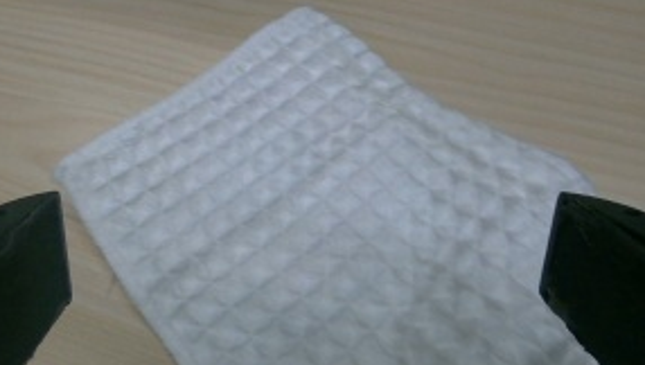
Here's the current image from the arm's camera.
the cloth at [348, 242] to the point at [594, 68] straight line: 6.0 inches.
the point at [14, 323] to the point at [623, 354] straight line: 3.5 inches.
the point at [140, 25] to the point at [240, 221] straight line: 5.3 inches.
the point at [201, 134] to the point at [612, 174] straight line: 6.7 inches.
